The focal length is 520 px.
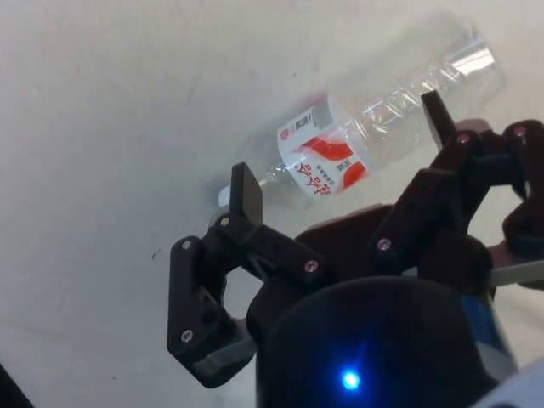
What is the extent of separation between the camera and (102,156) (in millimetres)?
431

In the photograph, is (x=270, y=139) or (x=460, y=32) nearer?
(x=460, y=32)

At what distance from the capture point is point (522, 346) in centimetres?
59.4

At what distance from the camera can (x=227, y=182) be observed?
1.478ft

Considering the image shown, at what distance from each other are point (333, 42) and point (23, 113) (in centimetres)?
24.4

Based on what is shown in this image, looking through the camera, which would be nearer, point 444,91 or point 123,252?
point 444,91

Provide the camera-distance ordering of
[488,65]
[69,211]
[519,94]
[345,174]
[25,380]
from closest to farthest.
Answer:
[488,65] → [345,174] → [519,94] → [69,211] → [25,380]

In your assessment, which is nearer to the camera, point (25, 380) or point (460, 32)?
point (460, 32)

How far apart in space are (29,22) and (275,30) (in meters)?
0.172

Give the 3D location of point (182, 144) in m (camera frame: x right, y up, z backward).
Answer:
(-0.075, 0.057, -0.426)

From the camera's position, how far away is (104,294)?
53.0 cm

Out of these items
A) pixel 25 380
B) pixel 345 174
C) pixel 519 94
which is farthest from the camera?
pixel 25 380

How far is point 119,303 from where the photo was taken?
539mm

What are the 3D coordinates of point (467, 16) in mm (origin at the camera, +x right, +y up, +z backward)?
(138, 140, -371)

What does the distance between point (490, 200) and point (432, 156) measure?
0.251 feet

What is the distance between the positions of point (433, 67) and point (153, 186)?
247 millimetres

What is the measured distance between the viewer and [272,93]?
0.401 metres

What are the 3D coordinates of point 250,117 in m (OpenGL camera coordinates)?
(-0.019, 0.076, -0.413)

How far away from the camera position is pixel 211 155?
0.433 metres

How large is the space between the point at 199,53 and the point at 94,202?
0.556ft

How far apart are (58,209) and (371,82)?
11.45 inches

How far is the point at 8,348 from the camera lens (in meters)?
0.580

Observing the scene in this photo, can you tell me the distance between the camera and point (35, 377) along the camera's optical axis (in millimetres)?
612
